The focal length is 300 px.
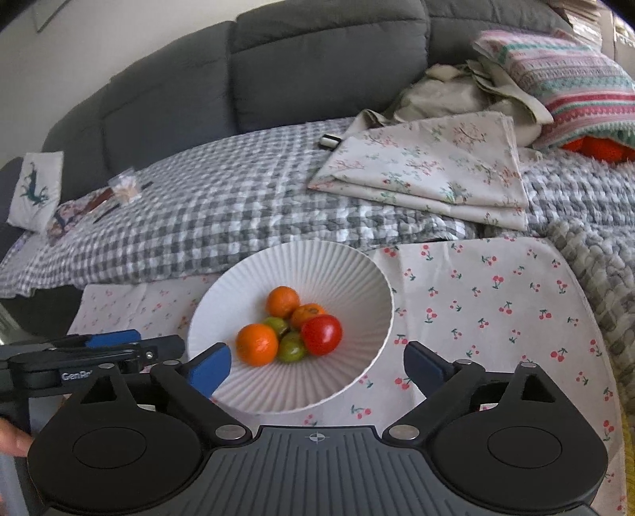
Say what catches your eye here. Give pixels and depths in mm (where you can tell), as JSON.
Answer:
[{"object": "grey checked blanket", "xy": [222, 199], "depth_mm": 450}, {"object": "folded floral cloth", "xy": [428, 166], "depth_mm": 402}, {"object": "cherry-print cloth", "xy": [496, 309], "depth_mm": 263}, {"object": "red tomato", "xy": [321, 334], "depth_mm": 258}, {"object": "dark grey sofa", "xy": [278, 59], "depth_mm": 663}, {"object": "striped cushion", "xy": [575, 75]}]

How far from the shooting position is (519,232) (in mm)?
312

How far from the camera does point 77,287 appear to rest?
48.8 cm

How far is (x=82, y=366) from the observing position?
121mm

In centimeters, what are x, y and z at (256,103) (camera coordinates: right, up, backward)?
(-17.6, 49.0, -73.3)

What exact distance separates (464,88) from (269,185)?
434 millimetres

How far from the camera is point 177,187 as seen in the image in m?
0.551

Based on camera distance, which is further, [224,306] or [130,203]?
[130,203]

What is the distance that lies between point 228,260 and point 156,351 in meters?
0.224

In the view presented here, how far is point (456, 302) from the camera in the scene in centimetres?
29.0

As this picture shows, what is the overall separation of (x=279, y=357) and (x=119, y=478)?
24.4cm

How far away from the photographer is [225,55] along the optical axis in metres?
0.706

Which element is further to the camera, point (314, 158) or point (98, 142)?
point (98, 142)

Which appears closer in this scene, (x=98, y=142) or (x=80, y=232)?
(x=80, y=232)

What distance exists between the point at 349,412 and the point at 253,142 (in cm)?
67.1

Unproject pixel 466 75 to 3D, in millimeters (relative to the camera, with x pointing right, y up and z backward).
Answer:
(332, 447, -494)

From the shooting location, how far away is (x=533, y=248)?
0.925ft

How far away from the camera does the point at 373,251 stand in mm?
345
